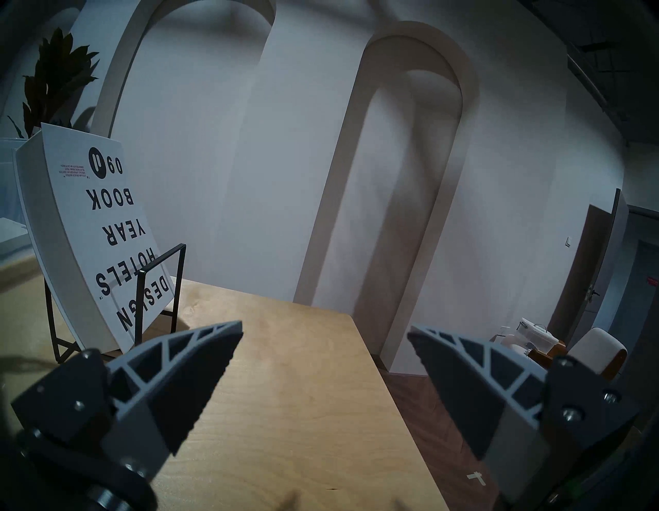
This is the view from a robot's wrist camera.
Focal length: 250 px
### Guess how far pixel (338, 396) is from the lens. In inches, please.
12.9 in

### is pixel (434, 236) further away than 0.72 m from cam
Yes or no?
yes

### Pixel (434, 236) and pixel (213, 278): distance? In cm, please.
137.7 cm

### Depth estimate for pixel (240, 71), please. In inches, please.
50.1 in

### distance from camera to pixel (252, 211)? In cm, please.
131.0 cm

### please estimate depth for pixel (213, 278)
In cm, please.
136.2 cm

